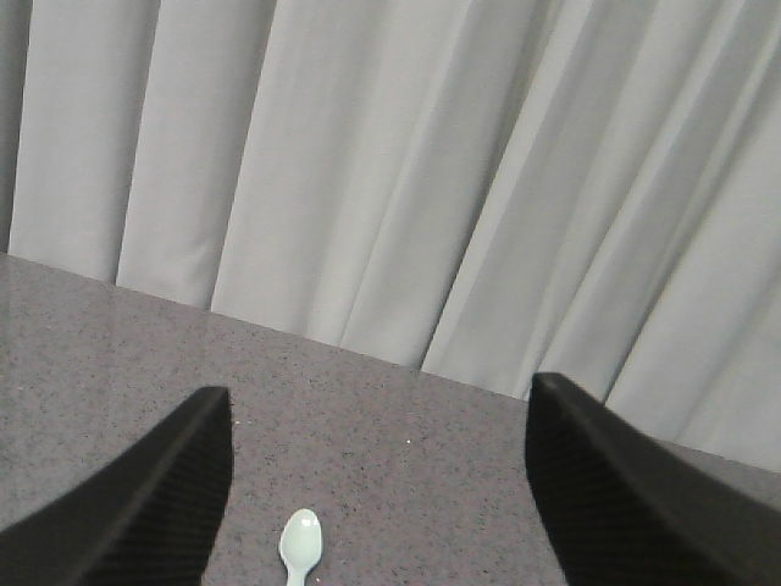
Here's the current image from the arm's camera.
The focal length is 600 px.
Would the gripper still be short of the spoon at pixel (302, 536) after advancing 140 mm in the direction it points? Yes
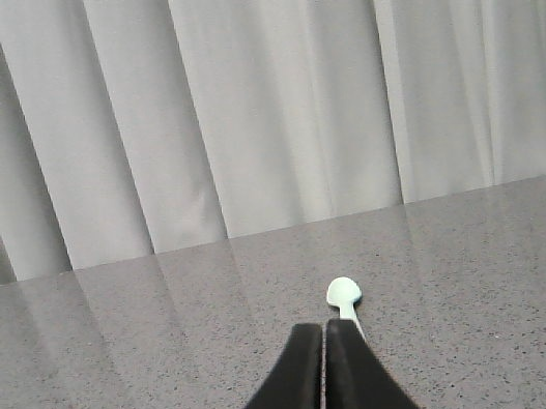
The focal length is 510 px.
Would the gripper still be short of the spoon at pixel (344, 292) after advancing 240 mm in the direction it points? Yes
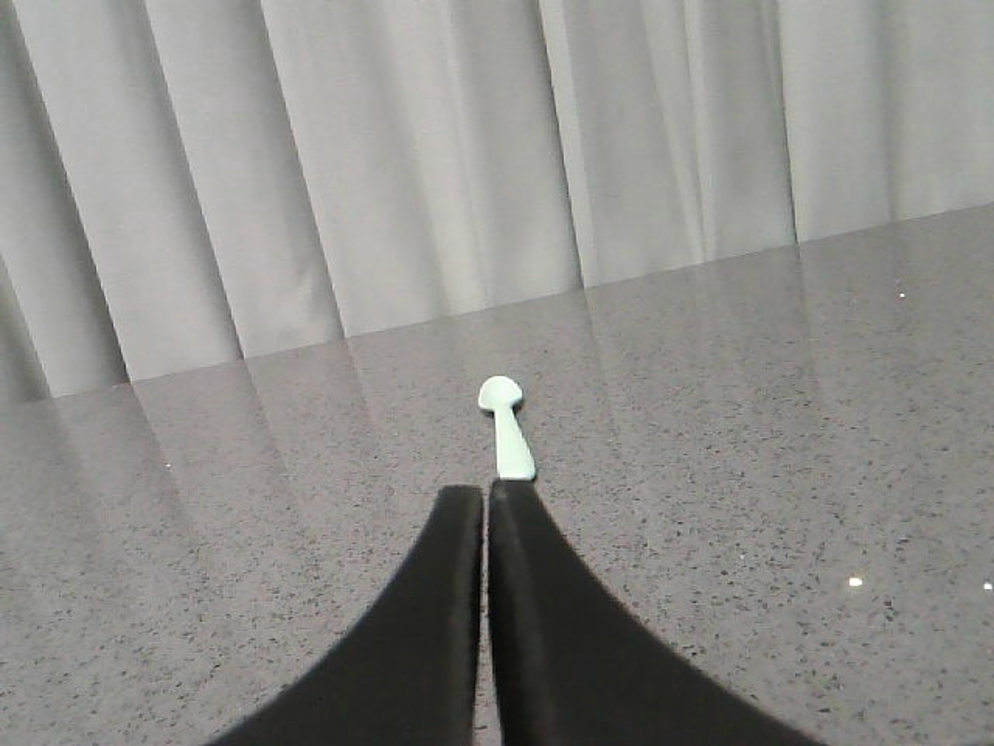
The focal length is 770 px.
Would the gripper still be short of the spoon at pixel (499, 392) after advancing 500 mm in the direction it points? No
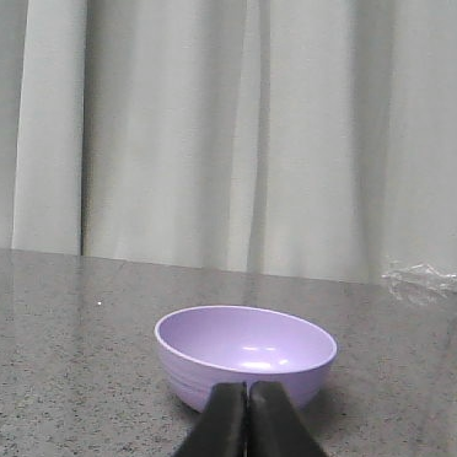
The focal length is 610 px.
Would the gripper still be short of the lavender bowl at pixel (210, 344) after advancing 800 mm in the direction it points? No
